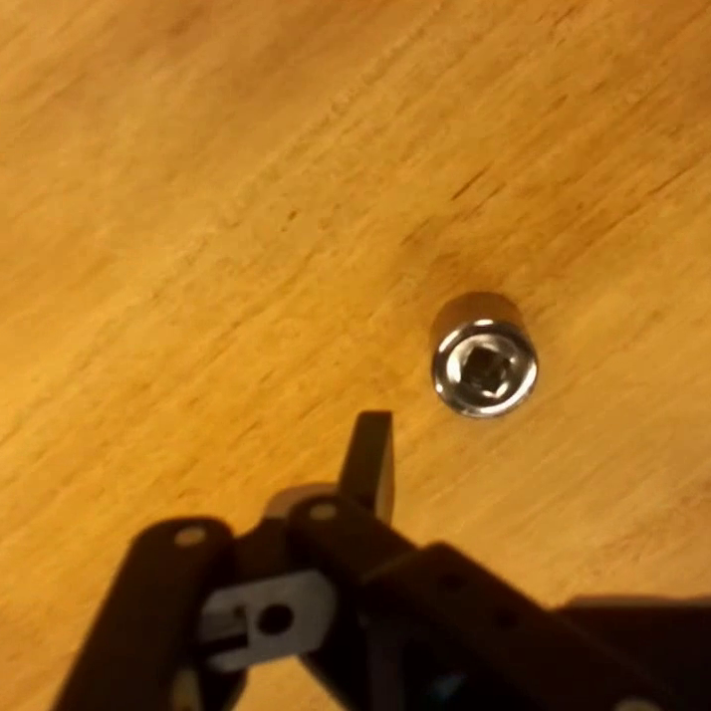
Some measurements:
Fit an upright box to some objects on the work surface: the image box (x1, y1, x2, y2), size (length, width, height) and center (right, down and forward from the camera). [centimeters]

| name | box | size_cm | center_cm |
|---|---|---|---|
| silver metal socket | [431, 293, 539, 418] | [2.8, 2.6, 2.3] | [3.3, -0.2, 18.8] |

